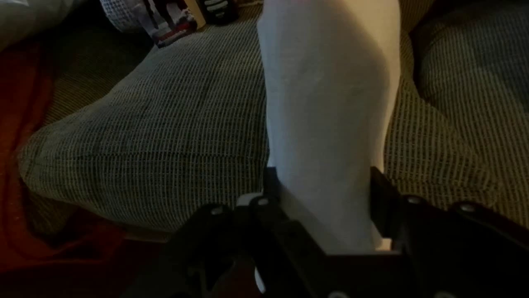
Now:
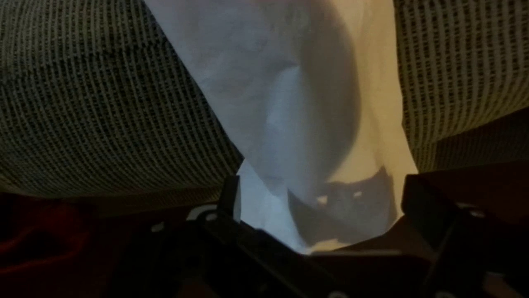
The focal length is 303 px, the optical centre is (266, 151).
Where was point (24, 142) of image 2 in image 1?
[120, 187]
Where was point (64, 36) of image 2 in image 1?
[163, 138]
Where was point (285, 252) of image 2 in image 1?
on the gripper
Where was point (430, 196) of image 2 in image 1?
on the gripper
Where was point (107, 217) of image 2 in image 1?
[132, 239]
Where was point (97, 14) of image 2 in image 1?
[184, 131]
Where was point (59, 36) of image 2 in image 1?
[160, 137]
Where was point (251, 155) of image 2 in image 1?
hidden
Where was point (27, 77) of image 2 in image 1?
[136, 154]
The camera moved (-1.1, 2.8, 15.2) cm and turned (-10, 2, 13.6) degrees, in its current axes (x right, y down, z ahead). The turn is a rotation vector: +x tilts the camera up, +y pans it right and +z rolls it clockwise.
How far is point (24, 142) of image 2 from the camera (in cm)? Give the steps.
Match in image 1: (120, 187)
Lens distortion: small
With the camera's turn undone = (120, 187) rotated by (10, -2, -13.6) degrees = (116, 169)
Shift in x = 116 - 24 = 92 px
Pixels from centre = 116 - 266 = -150 px
Depth = (focal length * move right - pixels from centre * move ahead) / shift = (303 * (-1.1) - (-150) * 15.2) / 92 = (-333.3 - (-2280)) / 92 = 1946.7 / 92 = 21.2 cm
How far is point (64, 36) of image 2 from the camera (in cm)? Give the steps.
Match in image 1: (163, 138)
Lens distortion: small
With the camera's turn undone = (163, 138) rotated by (10, -2, -13.6) degrees = (143, 111)
Shift in x = 143 - 64 = 79 px
Pixels from centre = 143 - 266 = -123 px
Depth = (focal length * move right - pixels from centre * move ahead) / shift = (303 * (-1.1) - (-123) * 15.2) / 79 = (-333.3 - (-1869.6)) / 79 = 1536.3 / 79 = 19.4 cm
